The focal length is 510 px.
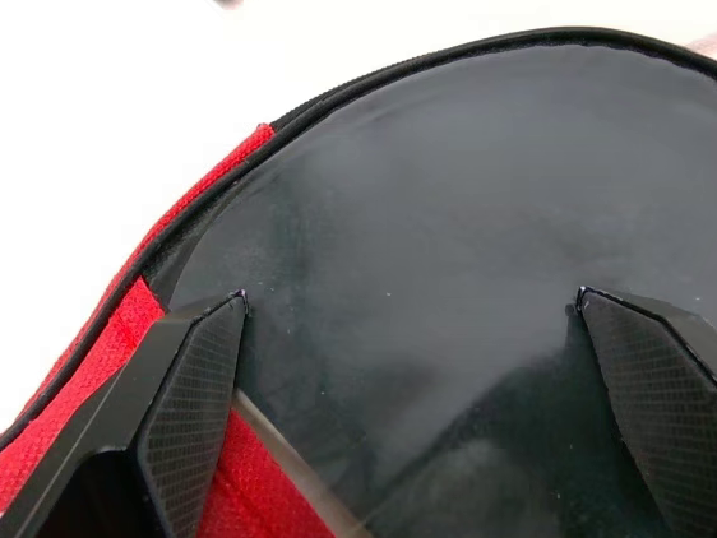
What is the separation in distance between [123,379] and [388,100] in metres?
0.088

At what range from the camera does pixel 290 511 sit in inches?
3.19

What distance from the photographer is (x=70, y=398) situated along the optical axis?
0.295 feet

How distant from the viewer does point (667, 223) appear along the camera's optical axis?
0.112 m

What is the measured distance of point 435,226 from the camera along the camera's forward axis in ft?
0.367

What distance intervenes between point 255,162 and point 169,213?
0.023 metres

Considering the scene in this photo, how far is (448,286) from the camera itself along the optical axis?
0.106 m

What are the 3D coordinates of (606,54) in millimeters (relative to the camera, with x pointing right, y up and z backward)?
(66, 57, -130)

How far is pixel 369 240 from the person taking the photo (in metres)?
0.111

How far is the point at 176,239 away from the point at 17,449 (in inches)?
1.90

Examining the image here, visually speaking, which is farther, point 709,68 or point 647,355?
point 709,68

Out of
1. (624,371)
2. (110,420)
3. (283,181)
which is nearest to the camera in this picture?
(110,420)

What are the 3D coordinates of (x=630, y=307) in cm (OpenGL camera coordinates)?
(4.6, -0.7, -8.3)

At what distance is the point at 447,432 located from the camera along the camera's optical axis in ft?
0.303

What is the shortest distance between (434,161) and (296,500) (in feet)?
0.256

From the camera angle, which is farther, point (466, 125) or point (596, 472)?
point (466, 125)

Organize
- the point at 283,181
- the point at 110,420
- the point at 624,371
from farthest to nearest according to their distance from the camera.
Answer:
the point at 283,181 > the point at 624,371 > the point at 110,420

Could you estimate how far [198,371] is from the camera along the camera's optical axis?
0.251 ft

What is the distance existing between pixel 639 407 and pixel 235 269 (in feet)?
0.261

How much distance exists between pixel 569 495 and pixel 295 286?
6.5cm

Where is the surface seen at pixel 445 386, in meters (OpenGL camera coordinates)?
(0.017, -0.023, -0.096)

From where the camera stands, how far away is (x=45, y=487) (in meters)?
0.054

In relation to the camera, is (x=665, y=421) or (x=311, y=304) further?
(x=311, y=304)
